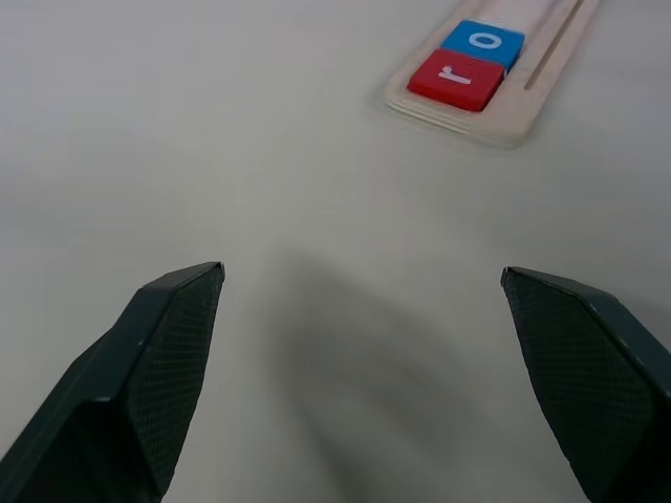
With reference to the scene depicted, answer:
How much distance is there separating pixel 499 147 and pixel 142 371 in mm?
160

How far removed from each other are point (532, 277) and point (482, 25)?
16.7 centimetres

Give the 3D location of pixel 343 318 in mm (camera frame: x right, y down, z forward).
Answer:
(2, 20, 131)

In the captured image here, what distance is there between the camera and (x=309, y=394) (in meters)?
0.119

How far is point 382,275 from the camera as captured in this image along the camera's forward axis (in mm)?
139

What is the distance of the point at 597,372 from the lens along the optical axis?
0.066 m

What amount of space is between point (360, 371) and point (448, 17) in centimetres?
20.0

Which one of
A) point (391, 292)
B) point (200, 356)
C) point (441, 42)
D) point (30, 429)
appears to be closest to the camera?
point (30, 429)

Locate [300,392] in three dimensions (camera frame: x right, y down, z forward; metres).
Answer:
(-0.010, 0.040, 0.119)

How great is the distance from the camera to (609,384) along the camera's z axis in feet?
0.209

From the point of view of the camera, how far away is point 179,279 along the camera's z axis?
0.082m

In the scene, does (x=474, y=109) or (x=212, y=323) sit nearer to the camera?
(x=212, y=323)

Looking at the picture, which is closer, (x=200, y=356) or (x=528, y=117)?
(x=200, y=356)

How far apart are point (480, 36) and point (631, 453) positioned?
19.5cm

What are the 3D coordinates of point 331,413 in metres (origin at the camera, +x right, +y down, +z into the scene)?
(-0.001, 0.045, 0.116)

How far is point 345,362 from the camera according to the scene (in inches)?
4.87

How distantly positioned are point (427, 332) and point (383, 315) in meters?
0.014

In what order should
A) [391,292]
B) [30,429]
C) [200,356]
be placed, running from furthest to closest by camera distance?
[391,292], [200,356], [30,429]

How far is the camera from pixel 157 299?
0.071m

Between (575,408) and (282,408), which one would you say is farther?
(282,408)

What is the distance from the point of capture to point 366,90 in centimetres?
19.7

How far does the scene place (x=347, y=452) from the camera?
0.111 metres

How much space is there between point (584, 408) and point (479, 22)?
8.37 inches
